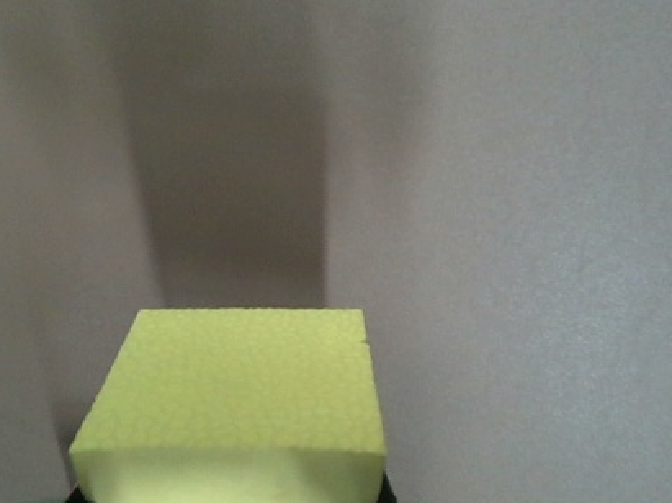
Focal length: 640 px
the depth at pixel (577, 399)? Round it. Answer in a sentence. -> Along the camera's viewing axis, pixel (577, 399) is 23 centimeters out.
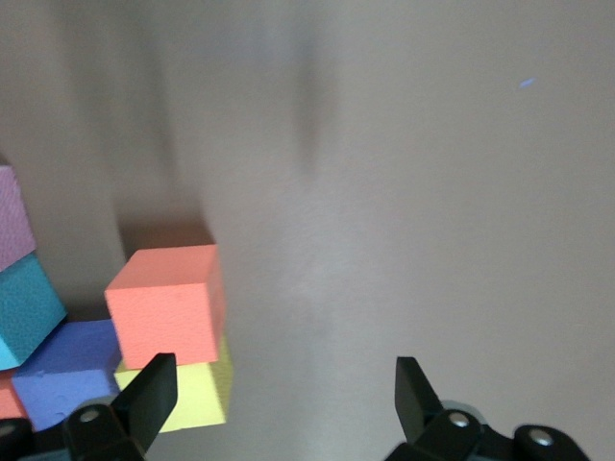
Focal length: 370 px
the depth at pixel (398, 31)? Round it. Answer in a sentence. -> Along the camera's viewing axis, pixel (398, 31) is 24 centimeters out.
